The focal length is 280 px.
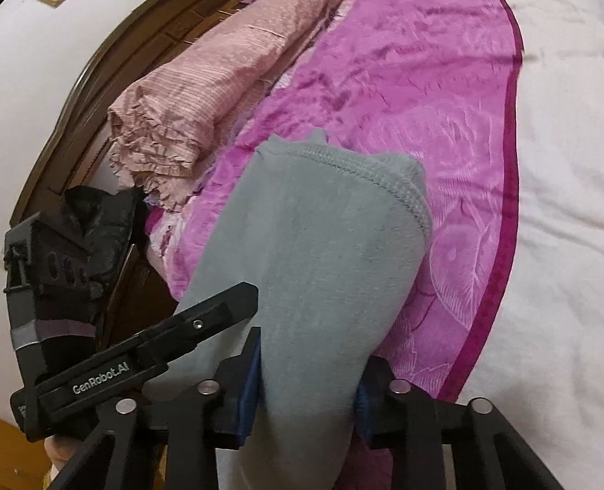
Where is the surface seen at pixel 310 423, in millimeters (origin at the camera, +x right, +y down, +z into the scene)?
(3, 59, 78)

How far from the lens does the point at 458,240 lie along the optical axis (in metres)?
0.115

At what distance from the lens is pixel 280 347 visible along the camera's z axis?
8.8 centimetres

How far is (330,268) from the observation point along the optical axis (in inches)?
3.42

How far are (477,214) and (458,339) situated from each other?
60 millimetres

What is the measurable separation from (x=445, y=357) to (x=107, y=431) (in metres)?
0.121

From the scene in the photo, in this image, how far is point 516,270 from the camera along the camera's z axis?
90 millimetres

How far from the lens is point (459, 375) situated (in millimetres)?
89

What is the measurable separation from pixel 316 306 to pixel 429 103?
18.5cm

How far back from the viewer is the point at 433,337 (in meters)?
0.104

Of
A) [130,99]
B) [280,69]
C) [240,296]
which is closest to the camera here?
[240,296]

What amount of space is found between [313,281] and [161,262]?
549mm

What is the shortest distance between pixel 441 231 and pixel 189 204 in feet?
1.260

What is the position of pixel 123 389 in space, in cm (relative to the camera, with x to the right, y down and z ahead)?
(-7.6, 5.9, 8.8)

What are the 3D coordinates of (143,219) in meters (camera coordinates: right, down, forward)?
(-0.412, -0.073, 0.638)

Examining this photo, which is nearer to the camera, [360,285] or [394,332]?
[360,285]

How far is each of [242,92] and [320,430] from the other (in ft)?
1.738

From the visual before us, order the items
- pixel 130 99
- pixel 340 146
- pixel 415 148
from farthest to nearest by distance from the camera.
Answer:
1. pixel 130 99
2. pixel 340 146
3. pixel 415 148

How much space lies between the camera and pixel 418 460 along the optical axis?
1.72 inches

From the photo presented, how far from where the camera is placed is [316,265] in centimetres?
8.9

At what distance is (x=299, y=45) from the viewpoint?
0.526m

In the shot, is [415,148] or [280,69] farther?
[280,69]

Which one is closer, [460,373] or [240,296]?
[460,373]
